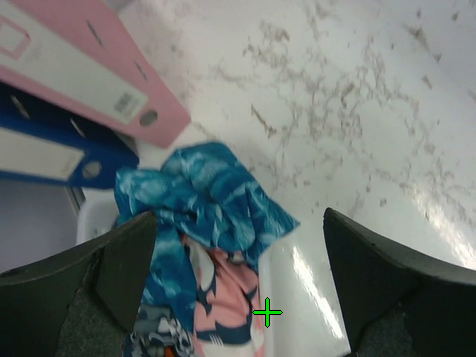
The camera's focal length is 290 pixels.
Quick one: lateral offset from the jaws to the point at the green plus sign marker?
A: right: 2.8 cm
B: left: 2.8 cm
A
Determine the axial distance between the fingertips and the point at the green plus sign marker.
0.7 cm
